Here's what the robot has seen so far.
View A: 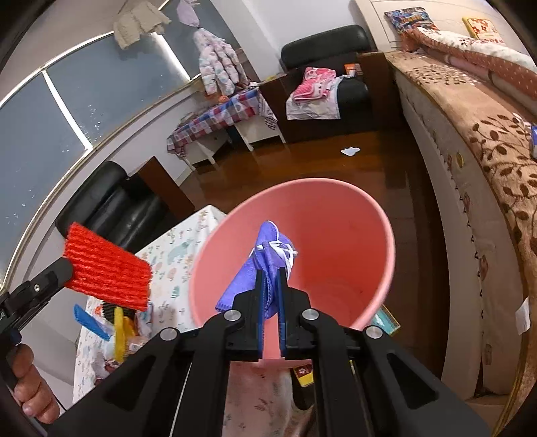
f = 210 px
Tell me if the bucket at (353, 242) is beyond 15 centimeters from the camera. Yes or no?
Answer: yes
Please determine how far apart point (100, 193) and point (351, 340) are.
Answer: 189.2 centimeters
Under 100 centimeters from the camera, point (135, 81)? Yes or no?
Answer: no
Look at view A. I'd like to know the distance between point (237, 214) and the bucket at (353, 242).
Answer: 16.4 centimeters
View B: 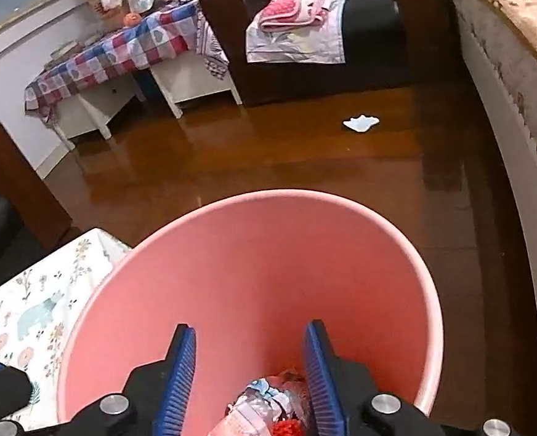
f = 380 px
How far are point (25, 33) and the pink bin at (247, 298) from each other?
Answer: 240.1 centimeters
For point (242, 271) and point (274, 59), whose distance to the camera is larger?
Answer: point (274, 59)
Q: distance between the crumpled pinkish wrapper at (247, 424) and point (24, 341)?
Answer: 22.4 centimeters
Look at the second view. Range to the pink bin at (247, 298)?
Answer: 31.2 centimeters
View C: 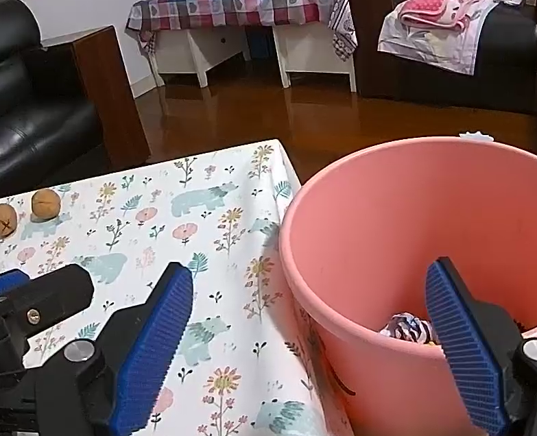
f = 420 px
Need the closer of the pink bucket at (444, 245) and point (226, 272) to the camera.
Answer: point (226, 272)
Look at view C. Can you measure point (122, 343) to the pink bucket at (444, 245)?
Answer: 36.1 centimeters
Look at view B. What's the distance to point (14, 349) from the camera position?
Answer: 28.8 centimeters
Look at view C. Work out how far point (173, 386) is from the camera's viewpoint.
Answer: 24.6 centimeters
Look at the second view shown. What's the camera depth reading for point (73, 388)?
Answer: 19.3 centimeters
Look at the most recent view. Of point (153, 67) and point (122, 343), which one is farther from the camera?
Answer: point (153, 67)
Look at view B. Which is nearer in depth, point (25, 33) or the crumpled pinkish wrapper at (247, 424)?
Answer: the crumpled pinkish wrapper at (247, 424)
